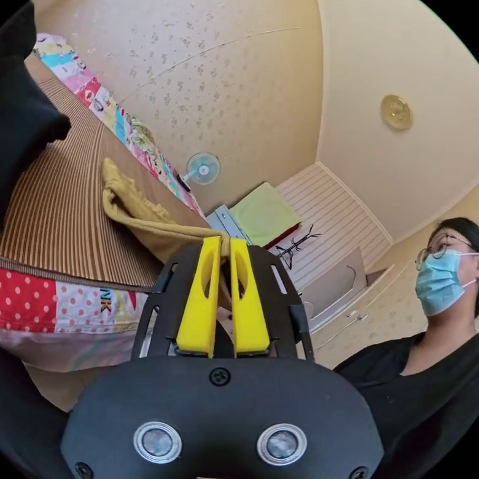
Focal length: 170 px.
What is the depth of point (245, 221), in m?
2.538
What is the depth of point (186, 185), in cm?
165.7
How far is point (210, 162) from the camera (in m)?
1.620
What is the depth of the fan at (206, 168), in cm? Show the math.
Physical size ≈ 34.3 cm
Endpoints: (186, 168), (220, 168)
Size in pixels = 220 - 186 = 34 px
Depth = focal length × physical size / size in pixels = 170 × 34.3 / 34 = 171.5 cm
